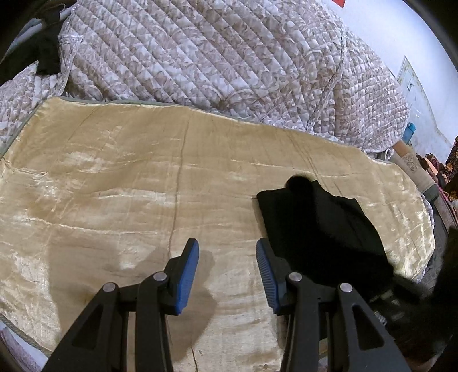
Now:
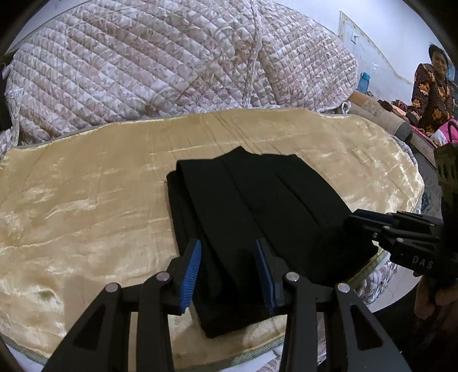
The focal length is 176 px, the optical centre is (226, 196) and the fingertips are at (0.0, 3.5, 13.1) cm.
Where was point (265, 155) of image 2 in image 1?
[337, 197]
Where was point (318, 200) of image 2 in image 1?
[371, 249]
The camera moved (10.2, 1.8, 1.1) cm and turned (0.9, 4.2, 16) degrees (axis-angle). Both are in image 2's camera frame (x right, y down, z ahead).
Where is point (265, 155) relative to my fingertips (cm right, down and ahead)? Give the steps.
In image 1: (337, 197)
Lens distortion: too large to triangulate
Estimated depth: about 25.2 cm
Right of the camera: about 5.8 cm
Down from the camera: about -6.0 cm
Offset = (right, down, depth) - fingertips = (5.8, -6.0, 25.2) - (0.0, 3.5, 13.1) = (5.8, -9.5, 12.1) cm
Would closing now pinch that exact spot? no
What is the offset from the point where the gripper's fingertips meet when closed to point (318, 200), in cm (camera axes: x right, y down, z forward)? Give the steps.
In image 1: (371, 249)
Lens distortion: too large to triangulate
Estimated depth: about 19.3 cm
Right of the camera: about 11.2 cm
Down from the camera: about 0.4 cm
Offset = (right, down, depth) - fingertips = (11.2, 0.4, 19.3) - (0.0, 3.5, 13.1) = (11.2, -3.1, 6.2) cm
Would closing now pinch that exact spot? no
